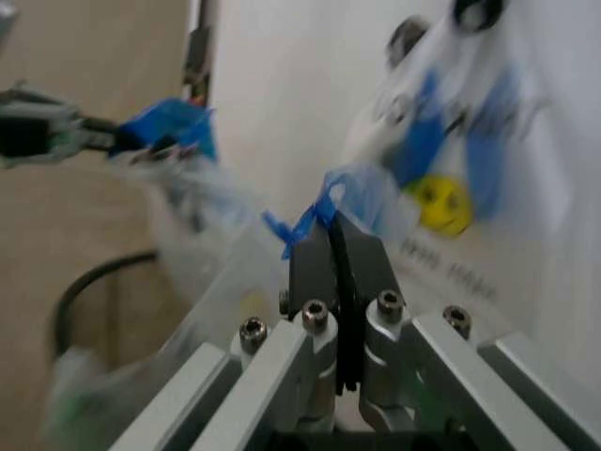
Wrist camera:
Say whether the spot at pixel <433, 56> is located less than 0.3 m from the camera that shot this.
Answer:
no
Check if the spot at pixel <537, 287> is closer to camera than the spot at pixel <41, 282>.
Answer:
yes
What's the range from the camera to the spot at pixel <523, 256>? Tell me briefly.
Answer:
0.327 m from the camera.
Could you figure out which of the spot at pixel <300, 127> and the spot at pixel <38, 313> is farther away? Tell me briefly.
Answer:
The more distant is the spot at pixel <38, 313>.
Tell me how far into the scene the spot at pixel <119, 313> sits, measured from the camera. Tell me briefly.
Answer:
Looks like 0.818 m.
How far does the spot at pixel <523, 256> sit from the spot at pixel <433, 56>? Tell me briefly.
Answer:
Around 0.219 m, point to point.
